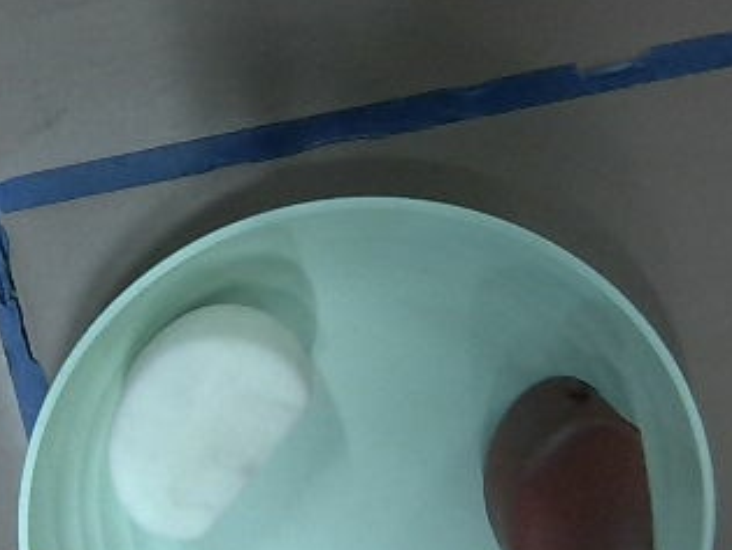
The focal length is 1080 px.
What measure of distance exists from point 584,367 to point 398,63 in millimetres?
105

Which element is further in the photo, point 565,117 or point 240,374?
point 565,117

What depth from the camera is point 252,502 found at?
33.1 centimetres

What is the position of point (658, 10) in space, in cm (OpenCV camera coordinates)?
(8.3, -7.5, 30.8)

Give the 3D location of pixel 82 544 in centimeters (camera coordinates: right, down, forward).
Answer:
(-8.3, 7.9, 31.7)

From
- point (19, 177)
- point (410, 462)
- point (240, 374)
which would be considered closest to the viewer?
point (240, 374)

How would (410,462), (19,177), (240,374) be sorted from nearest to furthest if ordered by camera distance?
(240,374) < (19,177) < (410,462)

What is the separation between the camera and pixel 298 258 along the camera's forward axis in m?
0.310

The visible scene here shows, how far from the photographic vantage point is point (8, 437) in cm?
32.4

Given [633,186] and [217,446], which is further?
[633,186]

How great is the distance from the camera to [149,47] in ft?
0.975

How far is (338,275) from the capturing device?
0.314m

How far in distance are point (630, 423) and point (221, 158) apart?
13.7 cm

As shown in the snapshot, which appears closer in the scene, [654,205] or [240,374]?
[240,374]

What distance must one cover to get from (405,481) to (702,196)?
123 mm

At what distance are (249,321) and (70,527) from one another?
0.272 ft

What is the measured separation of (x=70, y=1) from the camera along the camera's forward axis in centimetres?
29.2

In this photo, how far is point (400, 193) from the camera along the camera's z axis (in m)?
0.316

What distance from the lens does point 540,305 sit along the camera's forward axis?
12.55 inches

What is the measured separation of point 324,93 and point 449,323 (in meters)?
0.077

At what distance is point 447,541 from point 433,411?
0.140 ft

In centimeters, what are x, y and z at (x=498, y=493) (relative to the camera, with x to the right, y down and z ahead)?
(3.7, 6.1, 31.0)

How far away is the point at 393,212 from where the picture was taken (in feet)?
0.986
